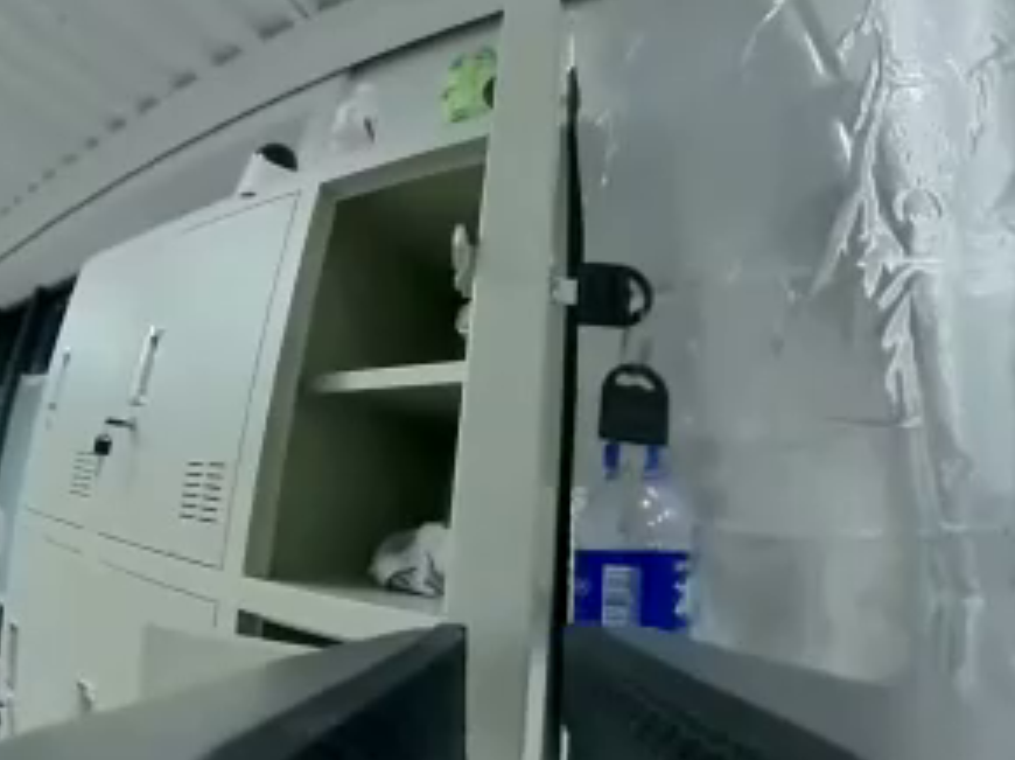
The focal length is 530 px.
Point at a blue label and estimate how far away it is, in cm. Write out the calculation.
Pixel: (617, 583)
Edges: (575, 591), (687, 591)
Apparent span = 687 - 575 = 112 px
True span: about 5.6 cm
Depth = focal length * true span / apparent span = 530 * 5.6 / 112 = 26.5 cm
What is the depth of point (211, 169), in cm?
168.7
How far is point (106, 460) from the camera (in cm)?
58.5
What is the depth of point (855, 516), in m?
0.262
